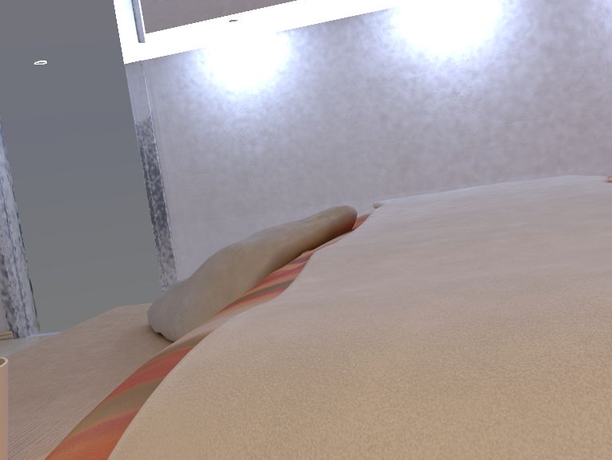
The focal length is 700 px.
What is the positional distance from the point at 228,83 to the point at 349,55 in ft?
1.94

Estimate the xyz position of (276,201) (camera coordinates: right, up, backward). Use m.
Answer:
(-0.14, 0.14, -3.41)

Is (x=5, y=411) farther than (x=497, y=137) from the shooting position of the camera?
No

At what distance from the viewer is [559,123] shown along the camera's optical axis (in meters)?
3.15

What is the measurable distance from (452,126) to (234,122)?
3.34 feet

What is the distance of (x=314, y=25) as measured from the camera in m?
3.30

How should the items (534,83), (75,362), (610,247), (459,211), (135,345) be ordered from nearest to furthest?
(610,247)
(459,211)
(75,362)
(135,345)
(534,83)

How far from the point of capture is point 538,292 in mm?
429

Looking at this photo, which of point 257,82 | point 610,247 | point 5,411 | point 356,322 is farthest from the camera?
point 257,82

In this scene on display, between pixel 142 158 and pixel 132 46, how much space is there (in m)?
0.55

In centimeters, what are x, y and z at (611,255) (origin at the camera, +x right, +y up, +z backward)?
(23, -2, -54)

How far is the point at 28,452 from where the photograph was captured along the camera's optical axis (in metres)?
0.88

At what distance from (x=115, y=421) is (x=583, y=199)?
861 millimetres

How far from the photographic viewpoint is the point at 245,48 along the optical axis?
3.37 meters

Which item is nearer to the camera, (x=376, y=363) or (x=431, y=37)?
(x=376, y=363)

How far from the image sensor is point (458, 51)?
320cm

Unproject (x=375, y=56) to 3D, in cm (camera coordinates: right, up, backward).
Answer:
(31, 78, -326)

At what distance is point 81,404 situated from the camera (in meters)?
1.08

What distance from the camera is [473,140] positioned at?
322cm

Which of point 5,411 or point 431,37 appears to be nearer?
point 5,411

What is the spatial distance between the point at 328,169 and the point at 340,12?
71 cm

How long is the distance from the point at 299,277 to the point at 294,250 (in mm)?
723

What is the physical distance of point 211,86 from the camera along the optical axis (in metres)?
3.42
